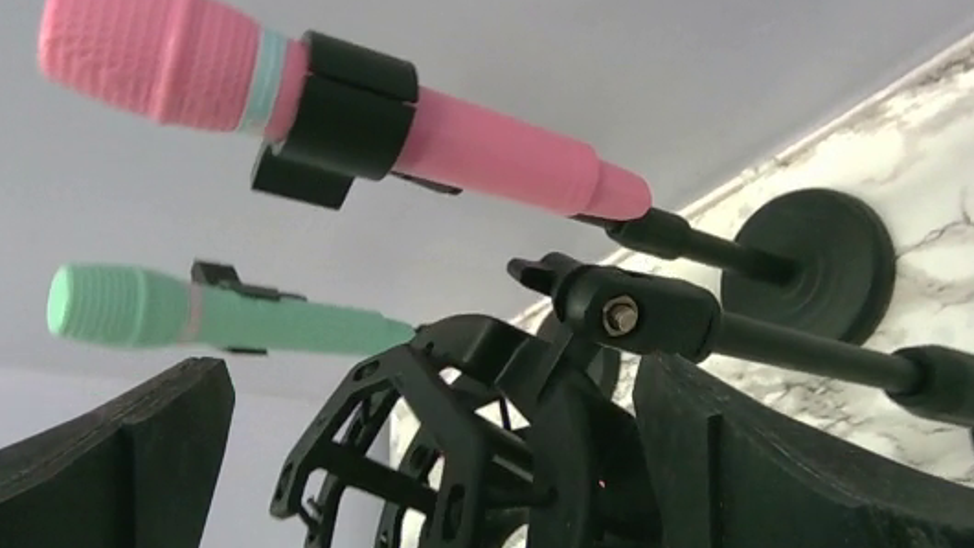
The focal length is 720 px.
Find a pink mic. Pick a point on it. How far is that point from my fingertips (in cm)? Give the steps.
Where the fingertips would meet: pixel (431, 373), depth ≈ 14.9 cm
Pink mic: pixel (339, 109), depth ≈ 23.8 cm
Forward = object depth - fingertip depth = 23.8 - 14.9 = 8.9 cm
Right of the fingertips ≈ -3.4 cm
Down from the fingertips ≈ -7.5 cm
Distance = √(forward² + right² + down²) = √(8.9² + (-3.4)² + (-7.5)²) = 12.1 cm
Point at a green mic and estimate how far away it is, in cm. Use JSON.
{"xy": [114, 306], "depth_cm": 36.3}
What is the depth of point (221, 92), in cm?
22.9
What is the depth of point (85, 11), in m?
0.209
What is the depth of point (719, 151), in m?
0.486
